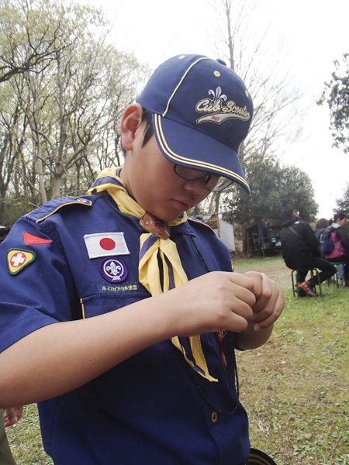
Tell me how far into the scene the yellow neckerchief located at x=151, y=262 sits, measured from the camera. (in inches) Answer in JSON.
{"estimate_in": 21.0}

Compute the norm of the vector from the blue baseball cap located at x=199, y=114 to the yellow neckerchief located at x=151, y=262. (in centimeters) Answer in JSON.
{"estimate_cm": 19.4}

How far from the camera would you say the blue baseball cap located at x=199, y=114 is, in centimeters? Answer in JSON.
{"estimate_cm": 54.1}

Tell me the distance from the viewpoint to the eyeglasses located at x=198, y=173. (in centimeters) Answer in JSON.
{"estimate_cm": 54.7}

